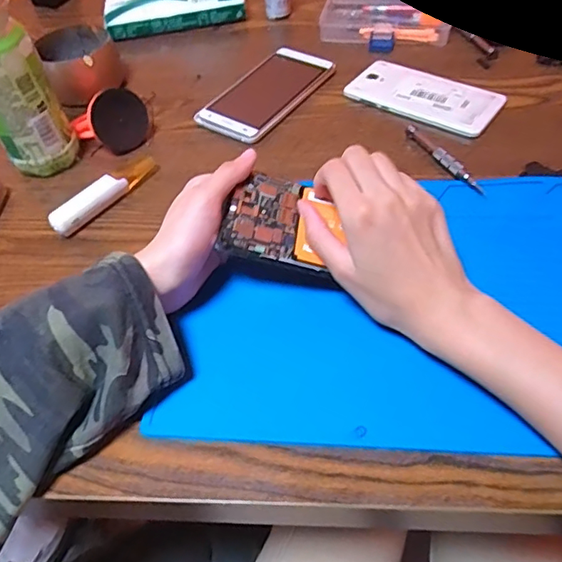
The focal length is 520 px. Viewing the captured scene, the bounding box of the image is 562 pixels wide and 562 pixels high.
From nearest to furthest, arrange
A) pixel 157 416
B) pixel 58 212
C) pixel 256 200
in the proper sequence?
1. pixel 157 416
2. pixel 256 200
3. pixel 58 212

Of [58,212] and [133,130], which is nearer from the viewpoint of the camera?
[58,212]

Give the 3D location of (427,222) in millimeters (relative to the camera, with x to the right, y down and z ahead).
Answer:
(89, -36, 317)

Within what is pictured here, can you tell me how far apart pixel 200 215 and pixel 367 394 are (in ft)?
0.507

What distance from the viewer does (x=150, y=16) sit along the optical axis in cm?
63.7

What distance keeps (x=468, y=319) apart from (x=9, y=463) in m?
0.270

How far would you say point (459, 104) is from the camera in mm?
492

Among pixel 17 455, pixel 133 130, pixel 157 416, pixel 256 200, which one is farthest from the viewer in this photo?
pixel 133 130

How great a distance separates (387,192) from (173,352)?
0.163 m

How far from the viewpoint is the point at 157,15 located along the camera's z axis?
25.05 inches

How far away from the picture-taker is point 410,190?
1.069ft

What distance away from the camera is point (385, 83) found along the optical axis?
0.523 meters

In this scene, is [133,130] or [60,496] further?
[133,130]

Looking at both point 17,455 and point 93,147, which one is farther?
point 93,147

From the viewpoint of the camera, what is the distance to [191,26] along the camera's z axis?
646 millimetres

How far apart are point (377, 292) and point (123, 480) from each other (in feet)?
0.611

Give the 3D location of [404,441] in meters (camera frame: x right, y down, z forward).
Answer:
(0.070, 0.092, 0.298)

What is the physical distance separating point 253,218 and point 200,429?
5.58 inches

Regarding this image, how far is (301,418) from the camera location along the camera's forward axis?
316 millimetres

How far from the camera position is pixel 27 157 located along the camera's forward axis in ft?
1.515

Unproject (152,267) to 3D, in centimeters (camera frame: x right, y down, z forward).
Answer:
(-8.1, -0.8, 32.9)

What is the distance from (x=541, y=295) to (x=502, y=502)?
148mm

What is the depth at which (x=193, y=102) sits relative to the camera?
0.550 m
